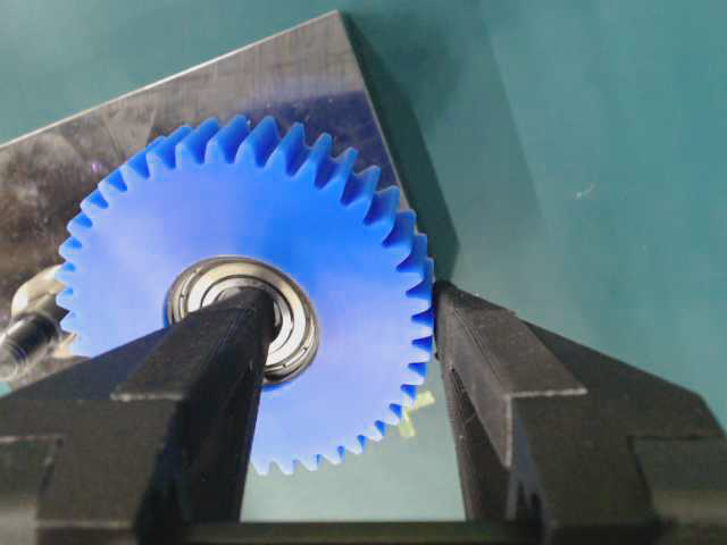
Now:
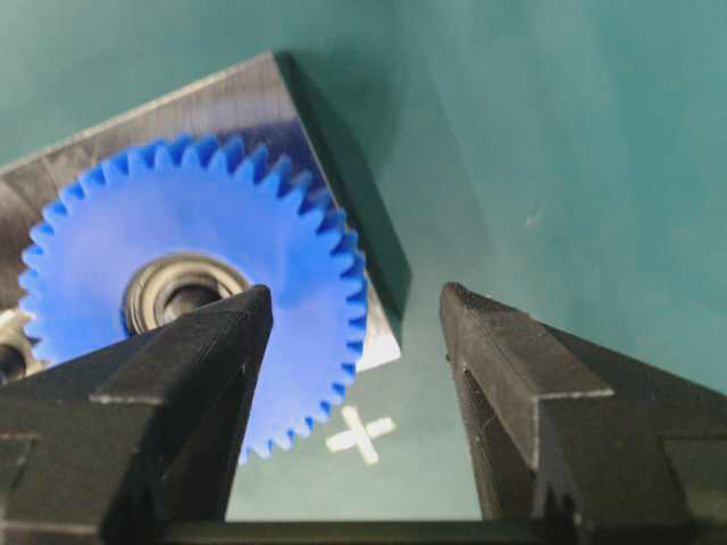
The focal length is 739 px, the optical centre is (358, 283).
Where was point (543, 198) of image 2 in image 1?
[597, 174]
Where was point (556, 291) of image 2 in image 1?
[603, 269]
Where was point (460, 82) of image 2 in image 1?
[521, 53]
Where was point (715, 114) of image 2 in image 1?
out of view
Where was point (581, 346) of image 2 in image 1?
on the gripper
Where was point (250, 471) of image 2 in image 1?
hidden
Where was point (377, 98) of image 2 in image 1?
[436, 66]
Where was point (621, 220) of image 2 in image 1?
[674, 200]
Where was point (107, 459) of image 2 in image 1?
on the gripper
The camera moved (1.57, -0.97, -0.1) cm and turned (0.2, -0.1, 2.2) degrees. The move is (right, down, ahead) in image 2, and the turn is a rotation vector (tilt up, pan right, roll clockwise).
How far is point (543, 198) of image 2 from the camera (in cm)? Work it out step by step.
Match in image 1: (597, 174)
Lens distortion: small
With the camera's turn undone = (597, 174) rotated by (-0.2, 0.1, -2.2) degrees = (594, 167)
Disparity in x = 594 − 543 = 51 px
Pixels from centre = 594 − 358 = 236 px
Depth = (focal length × move right − pixels from centre × move ahead) / disparity = (739 × 1.57 − 236 × (-0.1)) / 51 = (1160.23 − (-23.6)) / 51 = 1183.83 / 51 = 23.2 cm
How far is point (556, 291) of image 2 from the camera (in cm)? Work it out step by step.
Match in image 1: (603, 269)
Lens distortion: small
With the camera's turn undone = (603, 269) rotated by (-0.2, 0.1, -2.2) degrees = (604, 262)
Disparity in x = 604 − 556 = 48 px
Pixels from centre = 604 − 358 = 246 px
Depth = (focal length × move right − pixels from centre × move ahead) / disparity = (739 × 1.57 − 246 × (-0.1)) / 48 = (1160.23 − (-24.6)) / 48 = 1184.83 / 48 = 24.7 cm
